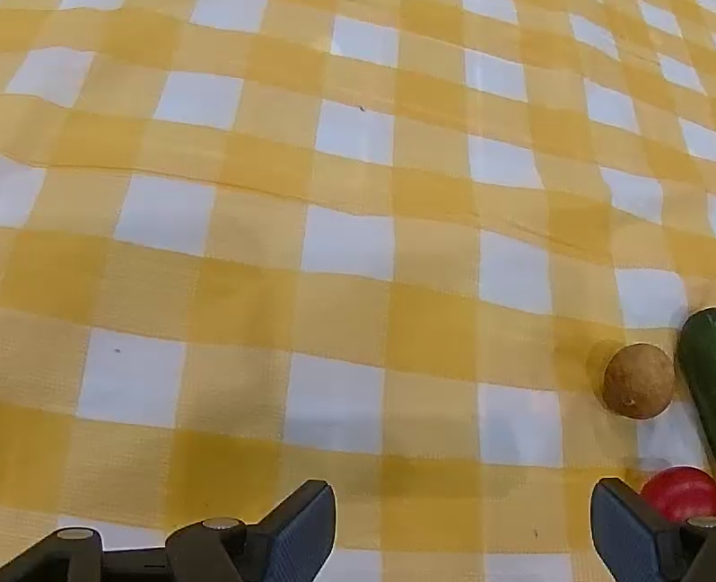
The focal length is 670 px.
Along the camera's viewing axis, the spot at pixel [212, 570] is 3 in out.
Along the camera's viewing axis, the spot at pixel [337, 315] is 9 in out.
The distance separating the spot at pixel [292, 51] and the spot at pixel [338, 424] is roughly 6 in.
